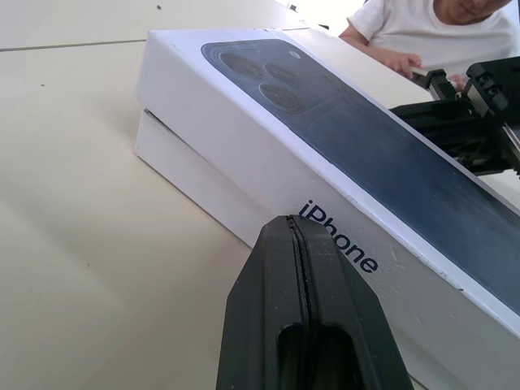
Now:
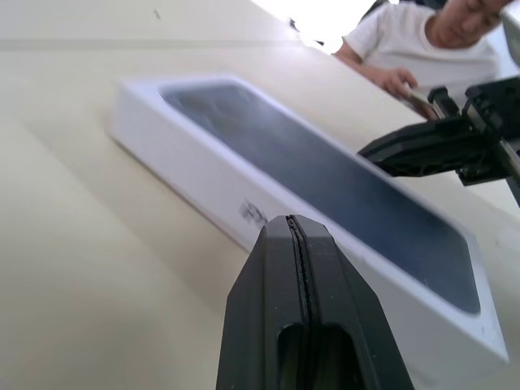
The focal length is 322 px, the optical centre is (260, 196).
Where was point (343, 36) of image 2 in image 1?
[348, 18]
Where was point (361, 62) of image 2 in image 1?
[367, 43]
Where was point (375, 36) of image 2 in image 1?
[382, 16]
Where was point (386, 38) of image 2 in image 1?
[393, 18]
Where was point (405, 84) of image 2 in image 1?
[414, 64]
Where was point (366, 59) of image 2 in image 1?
[373, 41]
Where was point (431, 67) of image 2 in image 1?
[441, 46]
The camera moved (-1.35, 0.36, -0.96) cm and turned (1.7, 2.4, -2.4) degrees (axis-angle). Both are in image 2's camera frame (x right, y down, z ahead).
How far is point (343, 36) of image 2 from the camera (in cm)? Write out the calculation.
In image 1: (348, 18)
Lens distortion: small
Corrected for the turn = (348, 18) rotated by (-1.7, -2.4, 2.4) degrees = (339, 36)
Parallax in x = 339 - 343 = -4 px, too small to triangulate
Depth: about 94.9 cm
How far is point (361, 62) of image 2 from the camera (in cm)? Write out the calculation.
In image 1: (367, 43)
Lens distortion: small
Corrected for the turn = (367, 43) rotated by (-1.7, -2.4, 2.4) degrees = (357, 61)
Parallax in x = 357 - 361 = -4 px, too small to triangulate
Depth: about 95.3 cm
